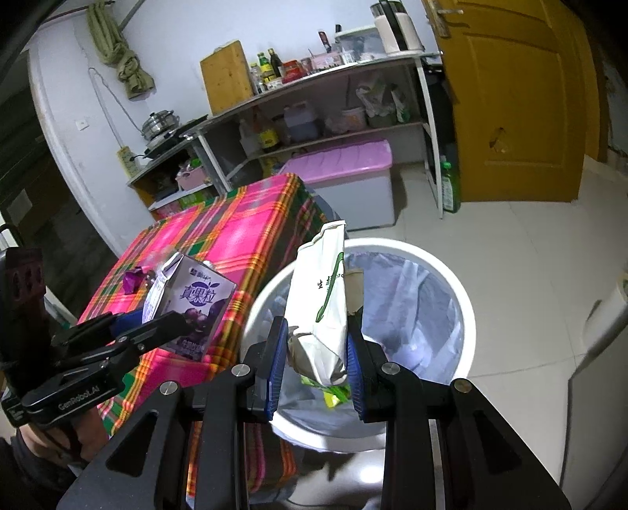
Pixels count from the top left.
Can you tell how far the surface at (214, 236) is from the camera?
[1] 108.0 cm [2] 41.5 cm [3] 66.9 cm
[2]
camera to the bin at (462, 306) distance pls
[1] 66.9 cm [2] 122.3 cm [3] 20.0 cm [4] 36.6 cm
[3]
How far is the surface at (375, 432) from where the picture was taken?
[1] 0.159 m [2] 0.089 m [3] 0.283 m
[1]
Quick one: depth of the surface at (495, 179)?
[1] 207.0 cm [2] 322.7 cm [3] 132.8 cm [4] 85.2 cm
[4]
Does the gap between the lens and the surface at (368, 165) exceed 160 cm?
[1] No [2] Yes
[1]
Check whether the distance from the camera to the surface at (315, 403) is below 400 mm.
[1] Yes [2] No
[1]
